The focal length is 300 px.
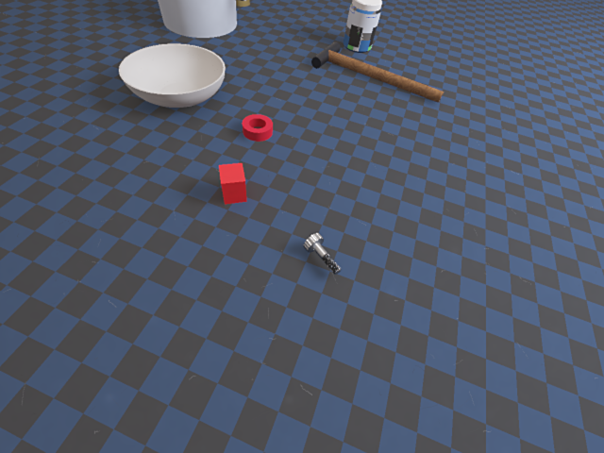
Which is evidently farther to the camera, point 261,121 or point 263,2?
point 263,2

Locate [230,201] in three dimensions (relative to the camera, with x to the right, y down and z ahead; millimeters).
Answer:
(-109, -38, 455)

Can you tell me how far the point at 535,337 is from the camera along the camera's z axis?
0.380 metres

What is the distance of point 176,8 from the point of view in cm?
72.0

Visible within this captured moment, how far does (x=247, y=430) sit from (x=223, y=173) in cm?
31.9

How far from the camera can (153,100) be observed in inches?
20.90

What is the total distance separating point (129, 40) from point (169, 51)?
0.194 meters

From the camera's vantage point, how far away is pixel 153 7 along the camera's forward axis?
2.792 ft

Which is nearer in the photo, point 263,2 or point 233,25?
point 233,25

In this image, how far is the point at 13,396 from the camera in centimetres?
29.1

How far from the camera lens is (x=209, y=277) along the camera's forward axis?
0.384m

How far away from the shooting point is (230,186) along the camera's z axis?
1.407 ft

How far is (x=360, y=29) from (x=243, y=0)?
15.93 inches

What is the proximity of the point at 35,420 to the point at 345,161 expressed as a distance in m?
0.520

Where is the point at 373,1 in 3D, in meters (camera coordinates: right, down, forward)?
(0.176, -0.555, 0.731)

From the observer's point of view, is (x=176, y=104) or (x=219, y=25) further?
(x=219, y=25)

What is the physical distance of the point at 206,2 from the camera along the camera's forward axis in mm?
713
